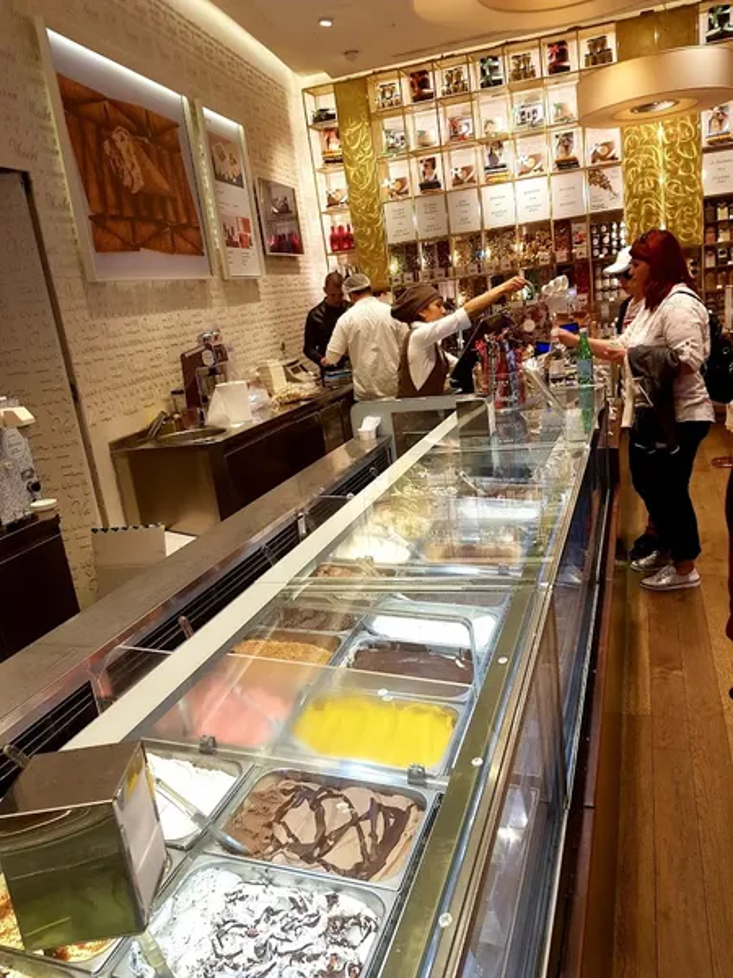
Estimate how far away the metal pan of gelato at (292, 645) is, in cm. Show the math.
Endpoints: (237, 643), (334, 653)
Physical span: about 19.6 cm
Span in pixels = sqrt((334 - 237)^2 + (653 - 643)^2) = 98 px
Focal length: about 740 px
Depth = focal length * physical span / span in pixels = 740 * 19.6 / 98 = 148.0 cm
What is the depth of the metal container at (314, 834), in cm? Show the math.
Endpoints: (235, 802), (418, 840)
Physical span: about 28.2 cm
Span in pixels = sqrt((418 - 235)^2 + (840 - 802)^2) = 187 px
Depth = focal length * physical span / span in pixels = 740 * 28.2 / 187 = 111.6 cm
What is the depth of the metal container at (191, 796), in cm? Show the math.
Endpoints: (184, 753), (184, 847)
Physical span: about 15.5 cm
Span in pixels = 847 - 753 = 94 px
Depth = focal length * physical span / span in pixels = 740 * 15.5 / 94 = 122.0 cm
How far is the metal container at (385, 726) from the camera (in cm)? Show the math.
Endpoints: (296, 718), (452, 740)
Physical span: about 28.2 cm
Span in pixels = sqrt((452 - 296)^2 + (740 - 718)^2) = 158 px
Depth = focal length * physical span / span in pixels = 740 * 28.2 / 158 = 132.1 cm
